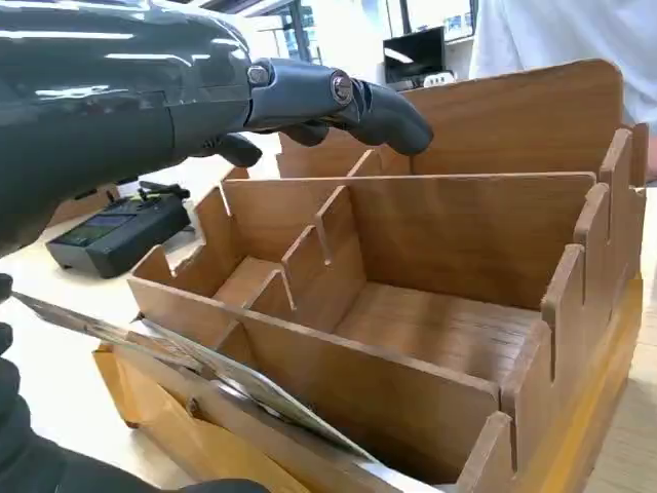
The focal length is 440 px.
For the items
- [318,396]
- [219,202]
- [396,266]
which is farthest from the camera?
[219,202]

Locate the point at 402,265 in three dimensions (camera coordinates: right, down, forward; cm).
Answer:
(3.3, 0.9, 19.8)

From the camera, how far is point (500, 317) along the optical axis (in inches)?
6.78

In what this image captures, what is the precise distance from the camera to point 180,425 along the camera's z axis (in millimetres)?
178

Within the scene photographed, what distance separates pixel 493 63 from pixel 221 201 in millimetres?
703

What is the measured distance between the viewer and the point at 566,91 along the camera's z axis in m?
0.170

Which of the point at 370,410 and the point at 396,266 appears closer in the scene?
the point at 370,410

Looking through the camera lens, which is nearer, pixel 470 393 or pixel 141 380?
pixel 470 393

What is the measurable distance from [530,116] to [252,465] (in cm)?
17.0

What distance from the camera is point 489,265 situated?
17.2cm

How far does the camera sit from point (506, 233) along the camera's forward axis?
162 millimetres

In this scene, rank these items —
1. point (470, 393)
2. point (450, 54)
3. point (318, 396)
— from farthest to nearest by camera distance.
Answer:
point (450, 54) > point (318, 396) > point (470, 393)

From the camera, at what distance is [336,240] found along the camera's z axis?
0.198m

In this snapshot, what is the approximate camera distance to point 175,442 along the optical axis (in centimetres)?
19.4

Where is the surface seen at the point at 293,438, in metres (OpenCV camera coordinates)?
(-0.010, 0.051, 0.116)

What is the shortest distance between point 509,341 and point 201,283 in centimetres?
17.2

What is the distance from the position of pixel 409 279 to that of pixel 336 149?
100 millimetres

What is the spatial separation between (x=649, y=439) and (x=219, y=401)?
0.164 meters

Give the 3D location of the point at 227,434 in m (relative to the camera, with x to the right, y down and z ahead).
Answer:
(-0.034, 0.063, 0.146)

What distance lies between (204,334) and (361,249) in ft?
0.267

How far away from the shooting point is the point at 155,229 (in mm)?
530

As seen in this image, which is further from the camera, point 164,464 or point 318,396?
point 164,464

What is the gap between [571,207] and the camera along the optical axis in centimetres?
14.4
